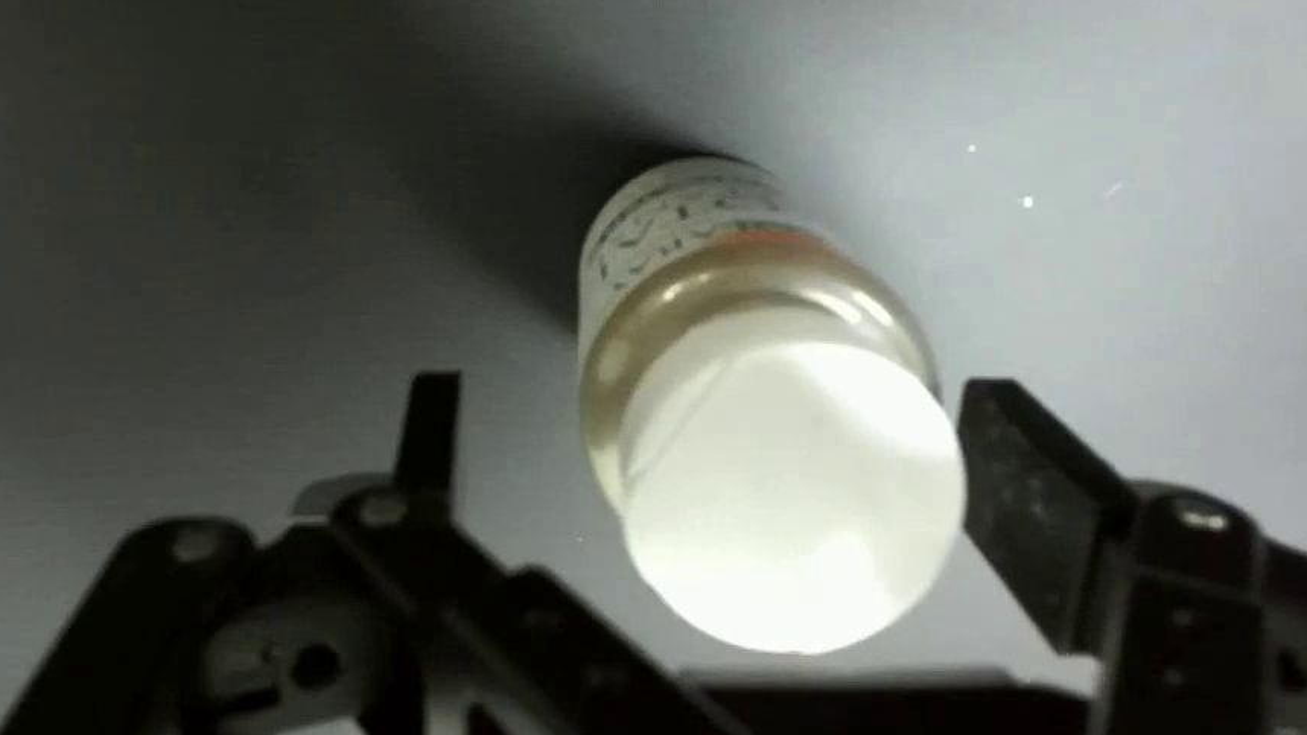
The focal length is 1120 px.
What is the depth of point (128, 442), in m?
0.250
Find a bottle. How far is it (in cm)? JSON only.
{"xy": [767, 431], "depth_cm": 12.7}
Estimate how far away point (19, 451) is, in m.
0.252
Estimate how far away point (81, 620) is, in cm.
10.0
